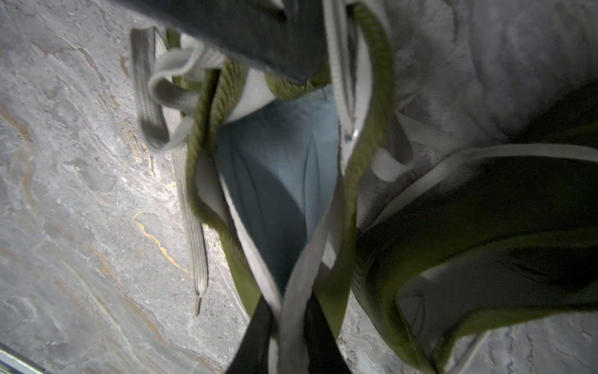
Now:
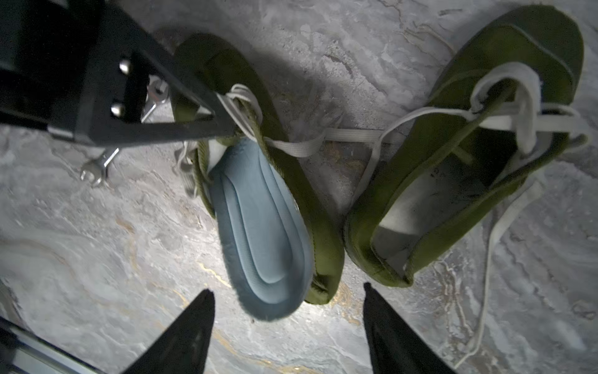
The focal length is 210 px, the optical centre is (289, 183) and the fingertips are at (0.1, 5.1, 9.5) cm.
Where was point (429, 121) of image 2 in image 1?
[576, 177]
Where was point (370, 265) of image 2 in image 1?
[392, 330]
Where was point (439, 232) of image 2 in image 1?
[493, 317]
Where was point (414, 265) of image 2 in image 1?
[448, 347]
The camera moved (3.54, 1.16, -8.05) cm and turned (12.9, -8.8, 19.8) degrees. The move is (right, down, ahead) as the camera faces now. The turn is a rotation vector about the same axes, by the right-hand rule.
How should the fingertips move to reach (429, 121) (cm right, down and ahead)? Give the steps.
In image 1: (576, 177)
Lens distortion: small
Corrected for the turn = (576, 177) rotated by (-12.9, 8.8, -19.8) degrees = (660, 102)
Shift in x = 660 - 429 = 231 px
Pixels from centre = 660 - 289 = 371 px
Depth = (focal length × move right - pixels from centre × move ahead) / shift = (210 × 3.54 - 371 × (-8.05)) / 231 = (743.4 - (-2986.55)) / 231 = 3729.95 / 231 = 16.1 cm
Right of the camera ≈ 10.8 cm
Down from the camera ≈ -4.4 cm
Offset = (right, down, depth) - fingertips = (10.8, -4.4, 16.1) - (0.1, 5.1, 9.5) = (10.7, -9.5, 6.6) cm
Would closing now pinch that exact spot? no
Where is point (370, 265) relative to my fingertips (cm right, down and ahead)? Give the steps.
In image 1: (392, 330)
Lens distortion: small
Corrected for the turn = (392, 330) rotated by (-12.9, 8.8, -19.8) degrees = (535, 371)
Shift in x = 535 - 370 = 165 px
Pixels from centre = 535 - 289 = 246 px
Depth = (focal length × move right - pixels from centre × move ahead) / shift = (210 × 3.54 - 246 × (-8.05)) / 165 = (743.4 - (-1980.3)) / 165 = 2723.7 / 165 = 16.5 cm
Right of the camera ≈ 6.4 cm
Down from the camera ≈ 6.1 cm
Offset = (right, down, depth) - fingertips = (6.4, 6.1, 16.5) - (0.1, 5.1, 9.5) = (6.3, 1.0, 7.0) cm
Would closing now pinch that exact spot? no
